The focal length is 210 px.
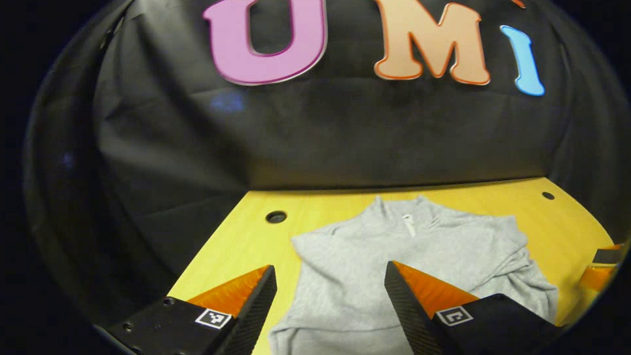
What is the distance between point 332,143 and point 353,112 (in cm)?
9.5

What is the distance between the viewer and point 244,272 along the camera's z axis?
1.040 ft

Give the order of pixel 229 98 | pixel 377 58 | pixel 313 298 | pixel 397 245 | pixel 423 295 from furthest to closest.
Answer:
pixel 229 98 → pixel 377 58 → pixel 397 245 → pixel 313 298 → pixel 423 295

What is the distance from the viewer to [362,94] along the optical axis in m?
0.421

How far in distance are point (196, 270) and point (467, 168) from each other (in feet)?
2.313

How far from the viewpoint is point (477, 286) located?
197mm

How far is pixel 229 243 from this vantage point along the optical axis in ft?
1.294

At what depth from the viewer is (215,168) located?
0.540 metres

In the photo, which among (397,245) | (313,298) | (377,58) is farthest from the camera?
(377,58)

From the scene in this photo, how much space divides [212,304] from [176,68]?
1.901 ft

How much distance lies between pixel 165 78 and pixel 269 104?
0.316 meters

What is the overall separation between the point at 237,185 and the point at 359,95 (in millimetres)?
430

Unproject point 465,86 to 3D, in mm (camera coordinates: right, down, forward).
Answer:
(367, -258, 374)

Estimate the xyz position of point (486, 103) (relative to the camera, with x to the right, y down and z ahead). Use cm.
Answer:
(44.0, -22.4, 37.8)

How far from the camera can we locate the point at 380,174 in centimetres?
52.0

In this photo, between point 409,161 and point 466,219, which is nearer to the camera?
point 466,219

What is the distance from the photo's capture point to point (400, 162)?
19.83 inches

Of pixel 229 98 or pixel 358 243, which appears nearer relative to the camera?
pixel 358 243

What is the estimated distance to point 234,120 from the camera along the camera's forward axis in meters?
0.465

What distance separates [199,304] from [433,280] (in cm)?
13.0

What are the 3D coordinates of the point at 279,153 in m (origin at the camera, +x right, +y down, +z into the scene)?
(-0.089, -0.067, 0.510)

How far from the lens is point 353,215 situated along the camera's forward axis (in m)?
0.449

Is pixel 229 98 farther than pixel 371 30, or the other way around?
pixel 229 98
